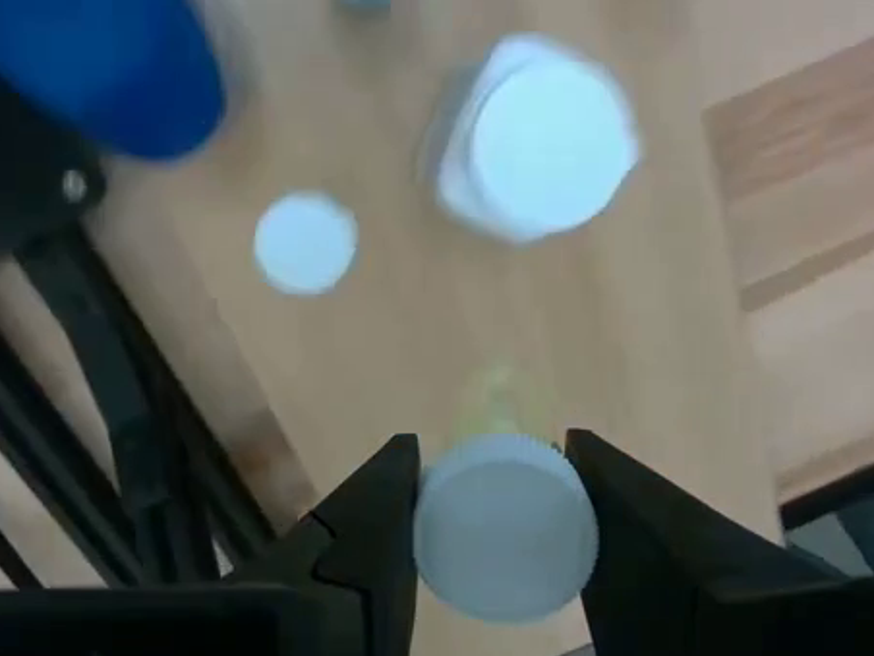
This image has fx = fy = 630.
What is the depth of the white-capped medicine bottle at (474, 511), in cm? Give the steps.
Real size ≈ 2.4 cm
Endpoints: (414, 538), (573, 468)
Size in the image = sqrt((573 - 414)^2 + (538 - 468)^2) = 174 px
Distance = focal length * real size / size in the image = 630 * 2.4 / 174 = 8.7 cm
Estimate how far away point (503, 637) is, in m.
0.311
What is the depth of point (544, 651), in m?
0.318
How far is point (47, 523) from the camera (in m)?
0.296
